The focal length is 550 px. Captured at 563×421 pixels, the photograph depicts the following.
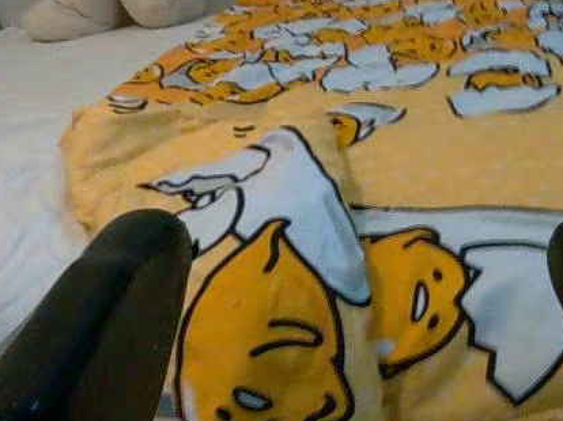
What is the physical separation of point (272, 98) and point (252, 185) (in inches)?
13.78

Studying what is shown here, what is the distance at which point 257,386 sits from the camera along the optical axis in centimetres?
34.5

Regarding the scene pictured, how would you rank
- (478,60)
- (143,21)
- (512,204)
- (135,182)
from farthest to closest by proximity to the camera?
1. (143,21)
2. (478,60)
3. (135,182)
4. (512,204)

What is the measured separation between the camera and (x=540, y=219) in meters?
0.417

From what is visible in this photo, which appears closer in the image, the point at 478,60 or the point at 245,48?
the point at 478,60

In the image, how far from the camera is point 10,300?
19.97 inches

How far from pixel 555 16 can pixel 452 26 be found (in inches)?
7.39

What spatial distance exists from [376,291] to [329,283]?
0.045 metres

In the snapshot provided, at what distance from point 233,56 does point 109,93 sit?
226mm

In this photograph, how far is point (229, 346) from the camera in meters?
0.354

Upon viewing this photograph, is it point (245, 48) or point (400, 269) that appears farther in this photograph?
point (245, 48)

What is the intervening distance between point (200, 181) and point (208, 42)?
0.702 m

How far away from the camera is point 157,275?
8.6 cm

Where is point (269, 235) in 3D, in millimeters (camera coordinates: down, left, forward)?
(18, 8, 397)

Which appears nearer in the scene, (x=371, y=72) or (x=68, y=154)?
(x=68, y=154)

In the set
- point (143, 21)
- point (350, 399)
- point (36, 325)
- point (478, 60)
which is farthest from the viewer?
point (143, 21)

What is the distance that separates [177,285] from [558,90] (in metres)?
0.649

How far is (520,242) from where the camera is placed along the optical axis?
403 millimetres

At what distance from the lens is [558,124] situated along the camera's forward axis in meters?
0.546

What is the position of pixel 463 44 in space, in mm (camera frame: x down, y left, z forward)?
(-271, -295, 862)

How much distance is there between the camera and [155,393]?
8.7 cm

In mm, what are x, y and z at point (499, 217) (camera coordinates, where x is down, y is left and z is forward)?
(6, -174, 427)

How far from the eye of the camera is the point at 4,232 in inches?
22.98
